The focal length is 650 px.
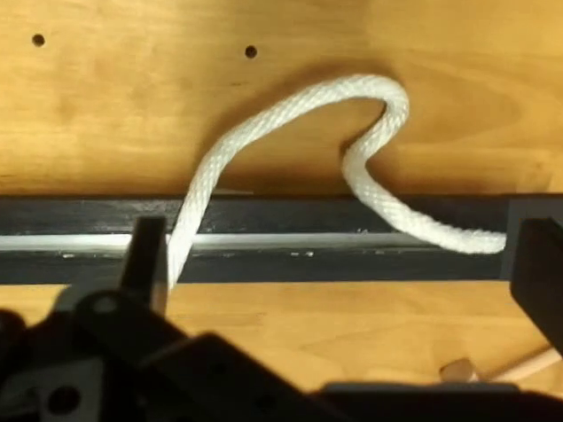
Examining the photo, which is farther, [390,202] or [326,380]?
[326,380]

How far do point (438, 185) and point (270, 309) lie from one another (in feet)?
0.57

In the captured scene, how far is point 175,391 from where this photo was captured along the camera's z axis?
8.9 cm

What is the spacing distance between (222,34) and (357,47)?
10.4 cm

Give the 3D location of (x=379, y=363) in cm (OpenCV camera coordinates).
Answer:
(8.6, 13.5, 60.0)

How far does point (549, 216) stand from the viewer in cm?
51.7

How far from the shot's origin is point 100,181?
1.666 ft

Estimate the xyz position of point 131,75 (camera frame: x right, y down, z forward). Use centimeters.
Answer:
(-11.4, -10.3, 48.2)

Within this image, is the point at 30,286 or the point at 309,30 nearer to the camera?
the point at 309,30

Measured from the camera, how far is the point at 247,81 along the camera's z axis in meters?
0.49

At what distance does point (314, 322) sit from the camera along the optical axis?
577 mm

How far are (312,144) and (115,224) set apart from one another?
0.17 m

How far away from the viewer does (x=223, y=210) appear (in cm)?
47.2

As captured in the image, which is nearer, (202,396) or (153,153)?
(202,396)

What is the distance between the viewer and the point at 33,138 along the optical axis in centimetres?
48.9

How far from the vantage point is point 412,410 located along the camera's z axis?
9.5 centimetres

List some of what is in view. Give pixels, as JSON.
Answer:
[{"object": "pale wooden mallet", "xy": [459, 371]}, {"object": "white braided rope", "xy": [362, 86]}]

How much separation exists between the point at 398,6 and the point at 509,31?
89 millimetres
